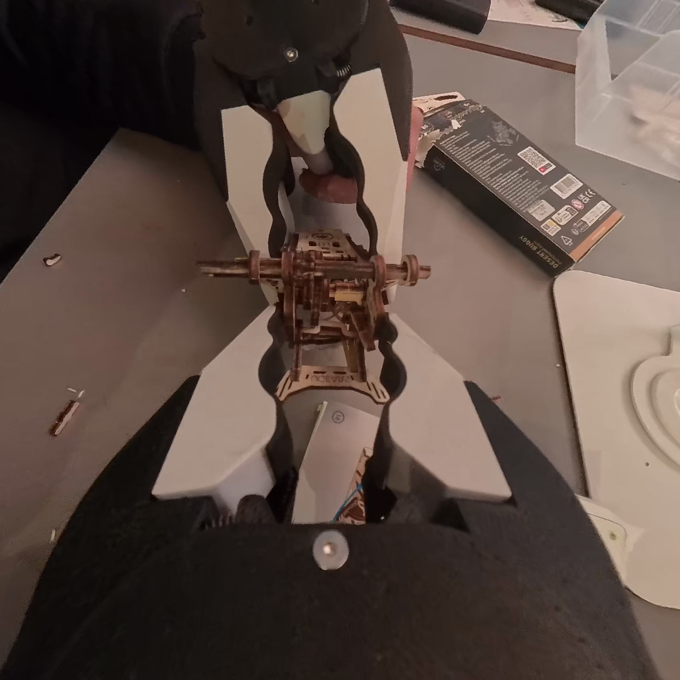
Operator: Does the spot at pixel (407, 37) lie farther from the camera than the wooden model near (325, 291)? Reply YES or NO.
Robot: YES
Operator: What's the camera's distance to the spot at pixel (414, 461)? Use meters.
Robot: about 0.07 meters
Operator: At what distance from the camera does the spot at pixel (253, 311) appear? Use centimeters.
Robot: about 21 centimeters
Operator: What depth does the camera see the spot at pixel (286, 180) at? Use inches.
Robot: about 8 inches
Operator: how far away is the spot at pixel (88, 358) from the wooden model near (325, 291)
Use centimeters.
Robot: about 16 centimeters
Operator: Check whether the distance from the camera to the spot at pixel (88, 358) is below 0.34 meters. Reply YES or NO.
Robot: YES
